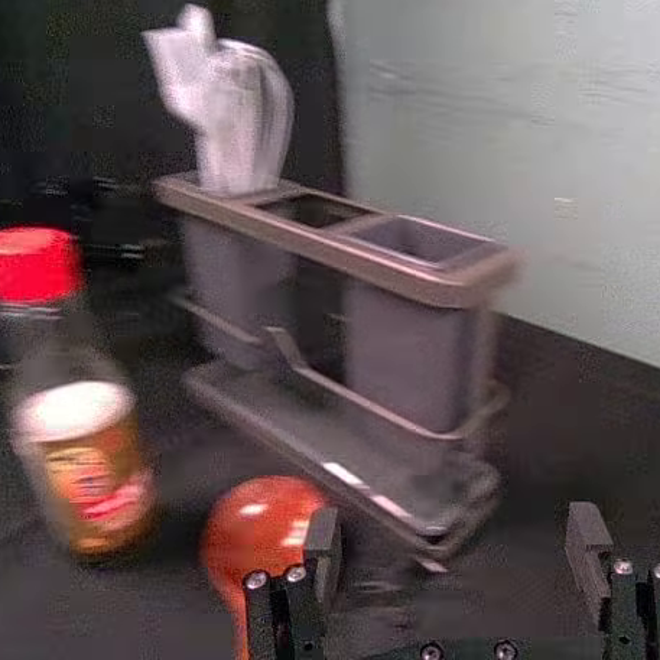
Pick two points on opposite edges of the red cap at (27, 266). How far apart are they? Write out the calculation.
Physical size ≈ 3.3 cm
Edges: (22, 227), (32, 303)
Size in the image = √((32 − 22)² + (303 − 227)²) = 77 px
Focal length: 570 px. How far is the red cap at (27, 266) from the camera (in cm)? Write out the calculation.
Depth = focal length × physical size / size in the image = 570 × 3.3 / 77 = 24.4 cm
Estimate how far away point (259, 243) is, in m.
0.354
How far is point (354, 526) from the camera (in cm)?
32.5
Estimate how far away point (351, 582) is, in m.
0.296
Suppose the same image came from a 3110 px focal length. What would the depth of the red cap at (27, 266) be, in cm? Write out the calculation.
Depth = focal length × physical size / size in the image = 3110 × 3.3 / 77 = 133.3 cm
